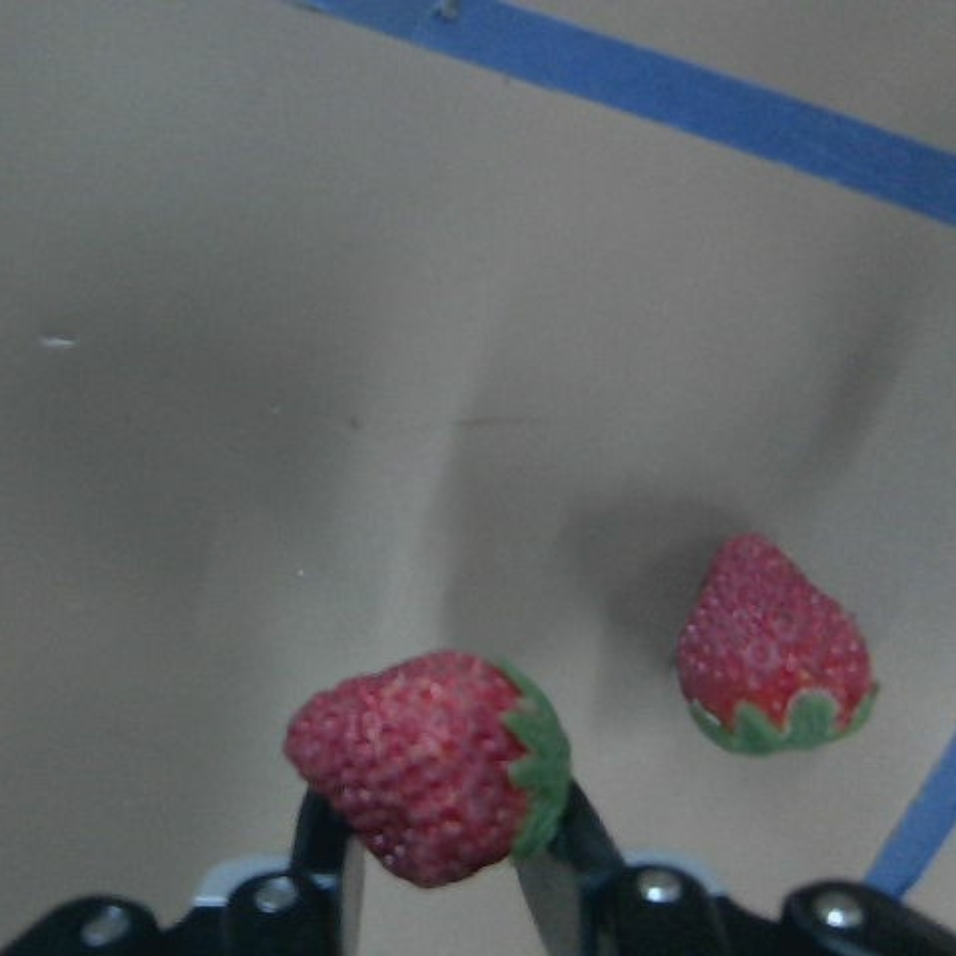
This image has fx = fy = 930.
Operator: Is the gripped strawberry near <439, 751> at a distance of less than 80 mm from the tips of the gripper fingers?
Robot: Yes.
